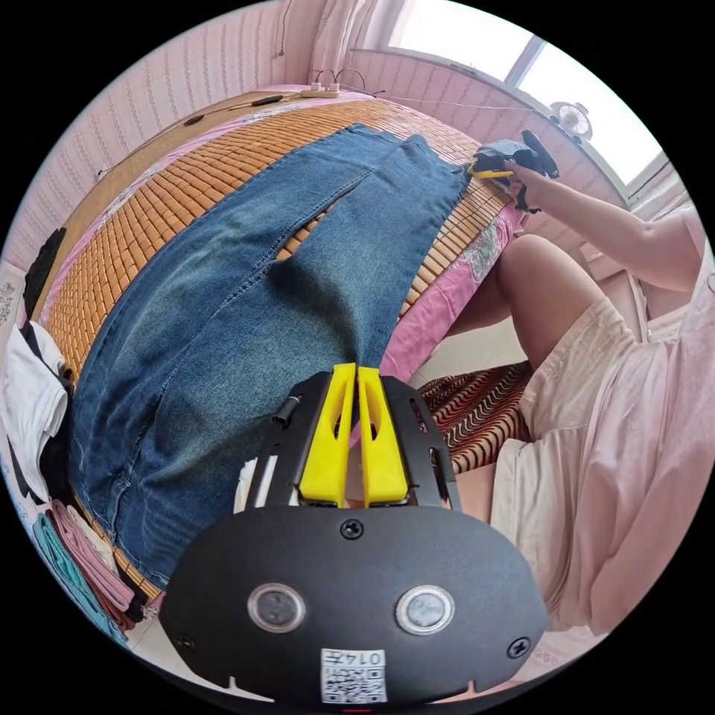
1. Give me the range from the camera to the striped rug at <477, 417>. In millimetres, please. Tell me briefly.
From the lens, the striped rug at <477, 417> is about 359 mm away.
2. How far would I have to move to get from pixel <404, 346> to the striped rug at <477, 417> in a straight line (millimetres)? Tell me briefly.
distance from pixel <404, 346> to the striped rug at <477, 417> is roughly 215 mm
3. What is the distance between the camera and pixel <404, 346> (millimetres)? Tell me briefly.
Relative to the camera, pixel <404, 346> sits at a depth of 290 mm.
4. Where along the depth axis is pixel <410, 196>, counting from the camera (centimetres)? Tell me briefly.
The estimated depth of pixel <410, 196> from the camera is 32.3 cm.
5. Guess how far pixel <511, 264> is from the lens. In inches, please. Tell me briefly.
In this image, the depth of pixel <511, 264> is roughly 15.3 in.
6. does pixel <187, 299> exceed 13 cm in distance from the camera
Yep
